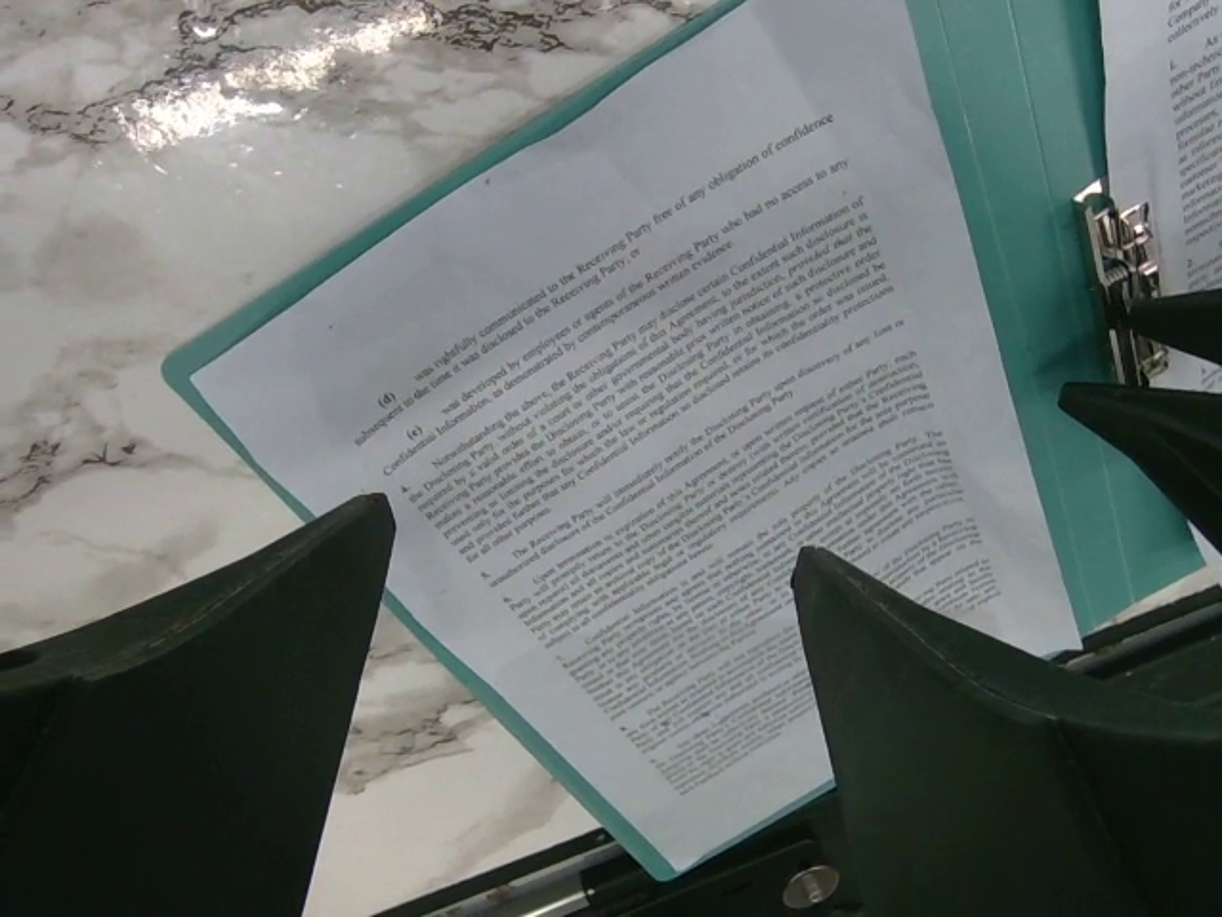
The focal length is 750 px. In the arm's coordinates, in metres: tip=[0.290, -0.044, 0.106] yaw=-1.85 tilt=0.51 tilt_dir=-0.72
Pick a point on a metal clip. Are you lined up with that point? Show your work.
Metal clip: at (1121, 253)
Where the gripper would land: (526, 412)
Error right in the picture ≈ 0.203 m
Error up in the picture ≈ 0.043 m
Picture right, in the arm's axes = (cos(yaw), sin(yaw)) = (cos(-1.85), sin(-1.85)) = (-0.276, -0.961)
Picture up, in the arm's axes = (-sin(yaw), cos(yaw)) = (0.961, -0.276)
Move = error right * picture right + error up * picture up = 0.203 * (-0.276, -0.961) + 0.043 * (0.961, -0.276) = (-0.015, -0.207) m
New position = tip + move = (0.290, -0.044) + (-0.015, -0.207) = (0.275, -0.251) m
Length of the move = sqrt((-0.015)^2 + (-0.207)^2) = 0.208 m
Lined up (within 0.02 m)? 0.208 >= 0.02, so no
